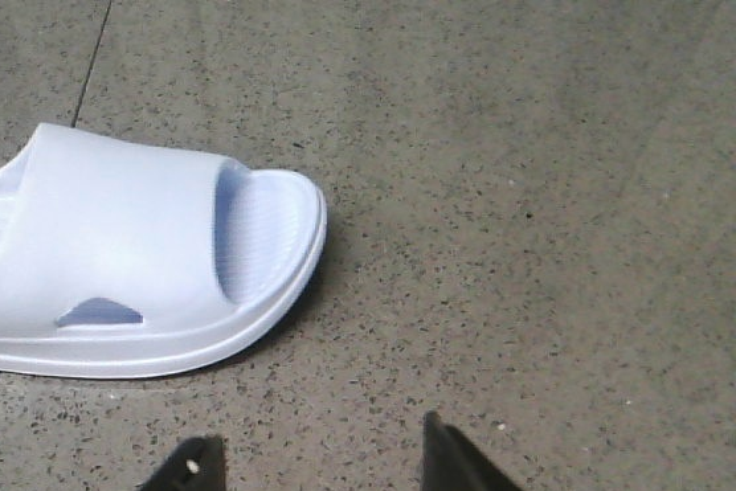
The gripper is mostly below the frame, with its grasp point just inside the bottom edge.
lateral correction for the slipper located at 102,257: left
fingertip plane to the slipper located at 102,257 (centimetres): 13.7
